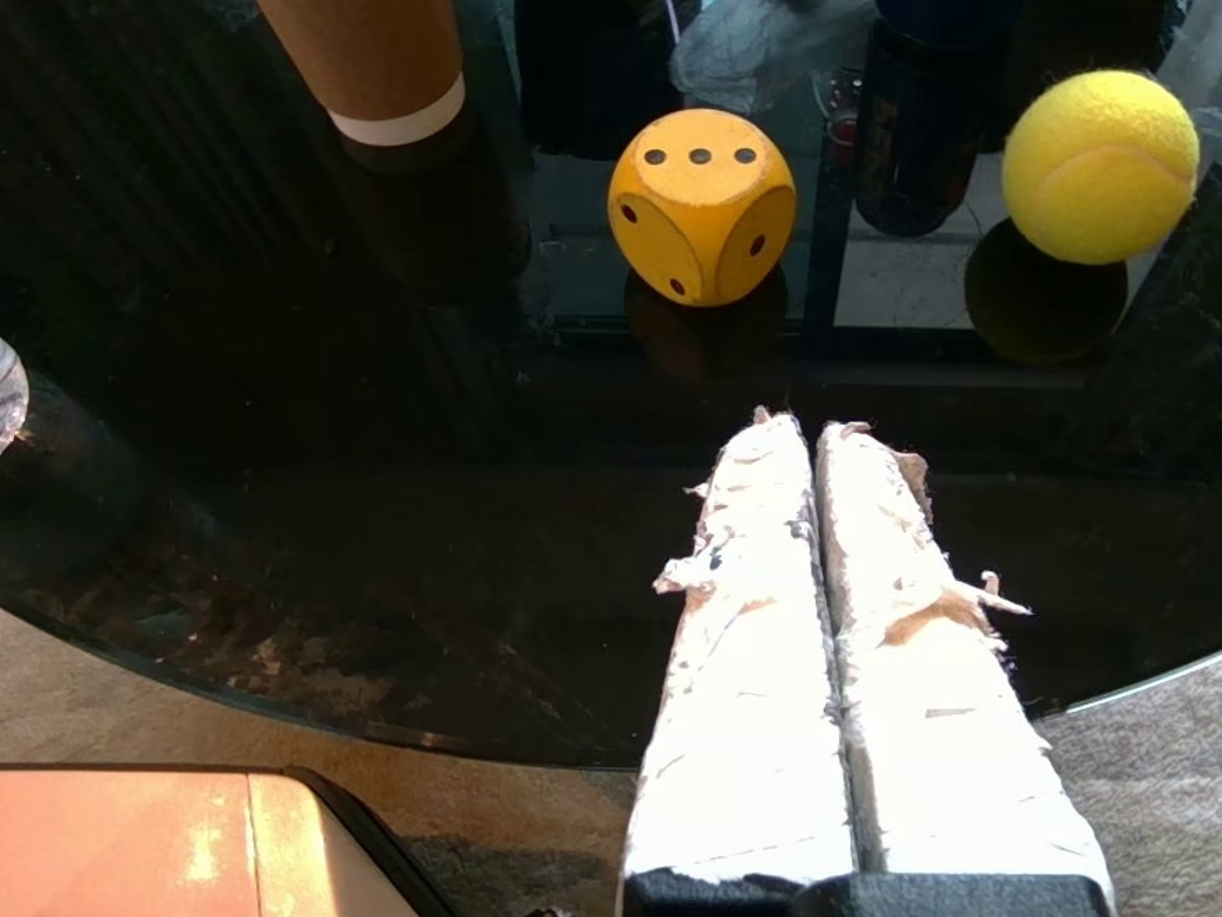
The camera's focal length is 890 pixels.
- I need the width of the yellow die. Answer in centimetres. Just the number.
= 6.5
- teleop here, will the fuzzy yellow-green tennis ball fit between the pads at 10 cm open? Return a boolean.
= true
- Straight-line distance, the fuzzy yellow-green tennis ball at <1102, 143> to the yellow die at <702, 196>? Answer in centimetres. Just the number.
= 13.6
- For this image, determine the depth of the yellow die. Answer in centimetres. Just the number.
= 29.0
